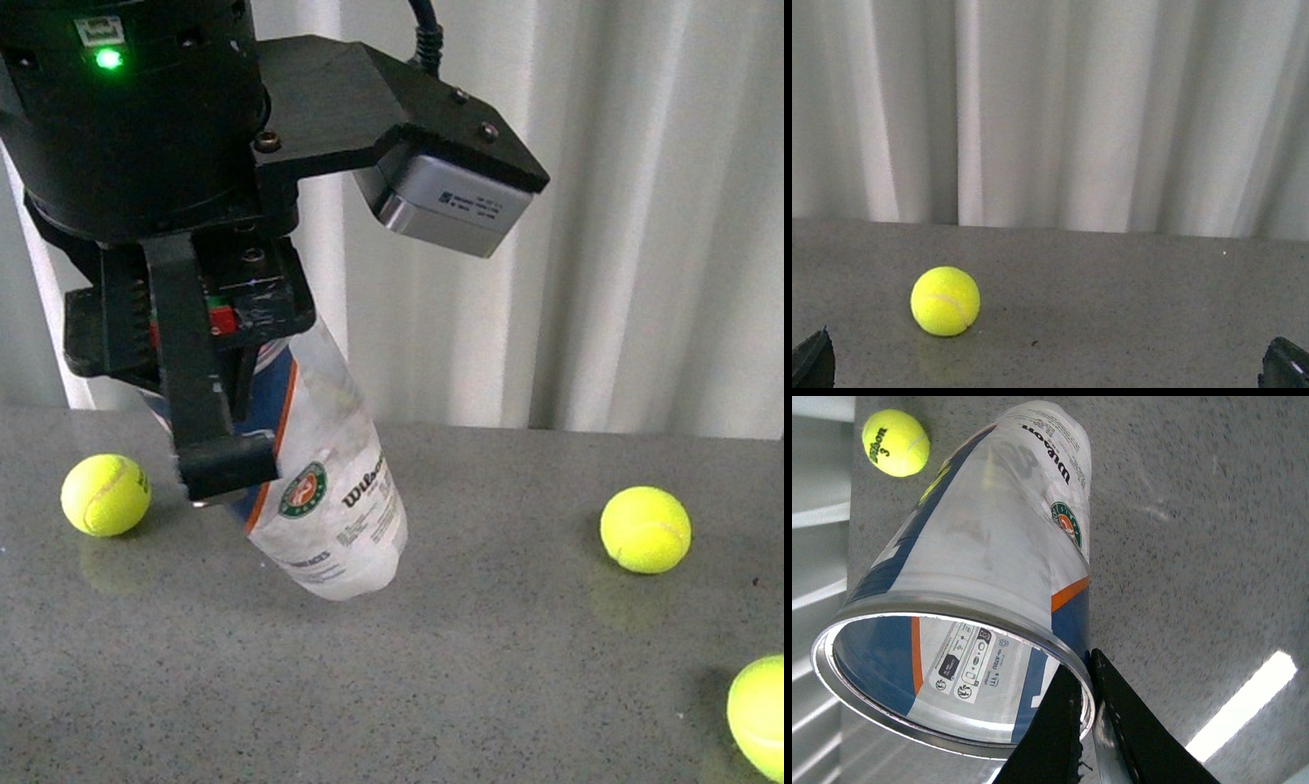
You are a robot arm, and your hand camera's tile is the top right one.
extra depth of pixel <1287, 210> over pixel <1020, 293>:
191 millimeters.
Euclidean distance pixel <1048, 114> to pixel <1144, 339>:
300 millimeters.
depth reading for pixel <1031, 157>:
677 millimeters.
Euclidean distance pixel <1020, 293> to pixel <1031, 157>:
195 millimeters.
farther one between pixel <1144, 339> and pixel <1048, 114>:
Pixel <1048, 114>.
